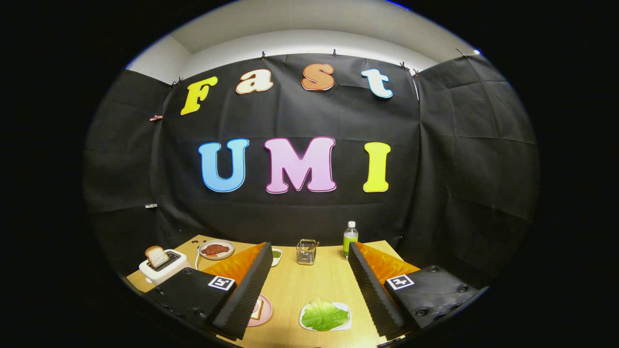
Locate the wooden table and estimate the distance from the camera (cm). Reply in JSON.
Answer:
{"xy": [309, 285], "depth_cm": 45.6}

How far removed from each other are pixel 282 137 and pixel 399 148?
0.666 m

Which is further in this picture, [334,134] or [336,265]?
[334,134]

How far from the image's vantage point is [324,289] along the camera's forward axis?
428 mm

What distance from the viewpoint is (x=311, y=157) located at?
2.602ft

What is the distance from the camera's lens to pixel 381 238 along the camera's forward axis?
877 millimetres

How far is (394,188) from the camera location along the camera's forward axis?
2.779ft

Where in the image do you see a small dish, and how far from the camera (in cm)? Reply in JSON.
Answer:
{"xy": [276, 255], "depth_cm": 65.1}

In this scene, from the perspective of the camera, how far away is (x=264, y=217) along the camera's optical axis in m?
0.815

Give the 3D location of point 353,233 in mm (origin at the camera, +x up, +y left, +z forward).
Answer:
(-243, -159, 590)

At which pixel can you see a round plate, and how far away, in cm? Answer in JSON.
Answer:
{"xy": [216, 250], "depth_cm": 61.6}

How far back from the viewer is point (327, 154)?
797mm

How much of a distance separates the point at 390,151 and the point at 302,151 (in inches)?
19.85

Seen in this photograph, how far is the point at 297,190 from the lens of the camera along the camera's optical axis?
2.654ft

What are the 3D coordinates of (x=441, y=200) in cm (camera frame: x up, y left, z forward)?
(-13.2, -73.9, 69.2)

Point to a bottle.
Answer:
(349, 239)

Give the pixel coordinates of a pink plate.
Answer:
[266, 310]

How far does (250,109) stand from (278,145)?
0.304 metres

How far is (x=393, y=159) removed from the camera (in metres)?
0.828

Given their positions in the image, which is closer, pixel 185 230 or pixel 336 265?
pixel 336 265

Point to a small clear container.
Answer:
(306, 252)

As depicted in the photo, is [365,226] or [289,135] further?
[365,226]

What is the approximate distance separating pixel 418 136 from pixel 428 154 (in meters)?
0.150
